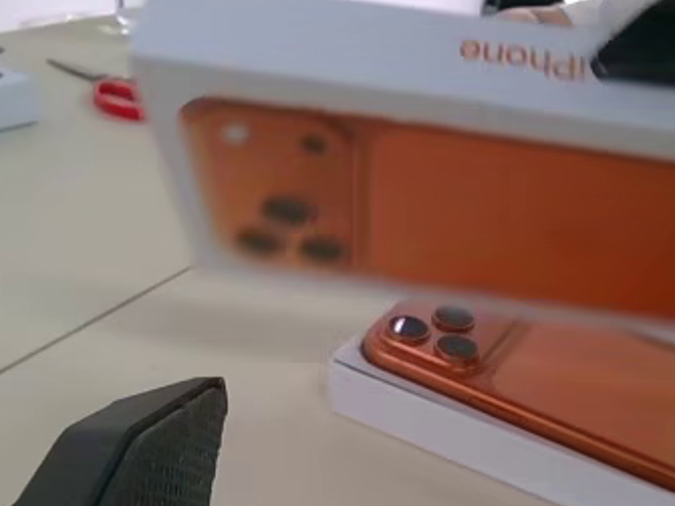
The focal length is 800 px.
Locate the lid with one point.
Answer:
[516, 180]

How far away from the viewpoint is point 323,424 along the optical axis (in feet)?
0.901

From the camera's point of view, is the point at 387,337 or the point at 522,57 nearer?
the point at 522,57

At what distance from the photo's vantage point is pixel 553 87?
177 millimetres

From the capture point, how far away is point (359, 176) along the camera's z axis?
0.661ft

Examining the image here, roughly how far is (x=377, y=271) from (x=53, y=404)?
12.5 centimetres

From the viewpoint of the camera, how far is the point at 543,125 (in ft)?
0.575

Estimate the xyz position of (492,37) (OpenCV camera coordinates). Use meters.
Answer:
(0.036, -0.049, 0.187)

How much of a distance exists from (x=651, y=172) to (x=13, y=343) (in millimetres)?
238

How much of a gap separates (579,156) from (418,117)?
0.038 meters

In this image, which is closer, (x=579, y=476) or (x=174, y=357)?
(x=579, y=476)

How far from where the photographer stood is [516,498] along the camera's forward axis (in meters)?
0.245

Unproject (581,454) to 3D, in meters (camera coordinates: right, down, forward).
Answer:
(0.076, 0.063, 0.238)

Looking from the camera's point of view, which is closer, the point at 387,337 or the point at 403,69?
the point at 403,69

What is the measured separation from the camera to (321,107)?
18.5cm

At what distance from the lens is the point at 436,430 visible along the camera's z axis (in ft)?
0.849

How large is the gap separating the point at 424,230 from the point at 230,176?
52 millimetres

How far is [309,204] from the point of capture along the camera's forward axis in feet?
0.704
